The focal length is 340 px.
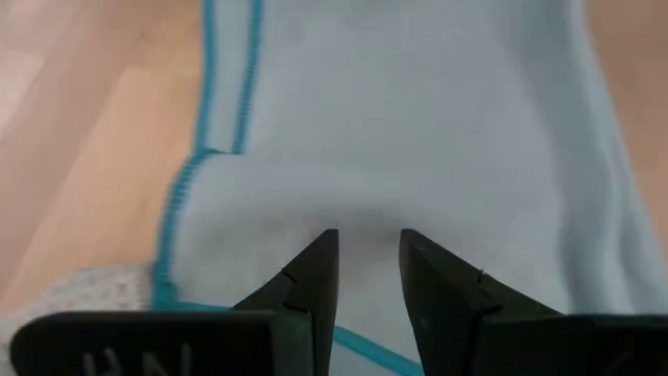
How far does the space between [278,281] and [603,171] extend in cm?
15.4

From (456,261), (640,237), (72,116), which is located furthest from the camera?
(72,116)

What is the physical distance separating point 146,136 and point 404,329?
0.153m

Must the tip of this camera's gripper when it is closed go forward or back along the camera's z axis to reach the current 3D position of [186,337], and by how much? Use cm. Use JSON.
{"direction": "back", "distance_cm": 7.5}

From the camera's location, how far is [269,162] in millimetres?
159

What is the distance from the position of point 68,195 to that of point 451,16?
213mm

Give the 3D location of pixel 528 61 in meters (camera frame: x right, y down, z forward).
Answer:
(0.096, -0.065, 0.167)

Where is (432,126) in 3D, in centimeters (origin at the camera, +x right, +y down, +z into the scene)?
(4.5, -3.1, 16.0)

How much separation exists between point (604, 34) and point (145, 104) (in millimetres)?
238

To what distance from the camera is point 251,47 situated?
0.180 m

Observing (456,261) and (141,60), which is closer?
(456,261)

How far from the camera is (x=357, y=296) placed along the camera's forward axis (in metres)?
0.139

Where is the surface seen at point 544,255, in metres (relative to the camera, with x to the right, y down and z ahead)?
(0.086, 0.026, 0.139)

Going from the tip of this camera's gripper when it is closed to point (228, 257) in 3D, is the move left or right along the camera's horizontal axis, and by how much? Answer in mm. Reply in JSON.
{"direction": "left", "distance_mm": 58}

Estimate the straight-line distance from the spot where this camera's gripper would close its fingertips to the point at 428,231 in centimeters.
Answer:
4.6

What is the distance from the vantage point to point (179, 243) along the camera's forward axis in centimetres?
15.0

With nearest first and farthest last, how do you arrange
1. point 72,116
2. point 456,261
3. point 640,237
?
1. point 456,261
2. point 640,237
3. point 72,116

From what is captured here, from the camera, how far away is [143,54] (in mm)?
186

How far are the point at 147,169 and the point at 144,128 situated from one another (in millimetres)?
23

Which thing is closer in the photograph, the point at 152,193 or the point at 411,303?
the point at 411,303

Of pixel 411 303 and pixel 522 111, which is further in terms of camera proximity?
pixel 522 111

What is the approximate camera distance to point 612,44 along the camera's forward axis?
167 millimetres

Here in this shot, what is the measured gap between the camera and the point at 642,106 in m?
0.156

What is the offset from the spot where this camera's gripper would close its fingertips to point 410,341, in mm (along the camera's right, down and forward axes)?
(19, 40, 23)

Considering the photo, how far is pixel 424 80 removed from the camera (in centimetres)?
16.6

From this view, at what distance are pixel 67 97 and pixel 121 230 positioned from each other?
87 mm

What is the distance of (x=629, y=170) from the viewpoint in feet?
0.483
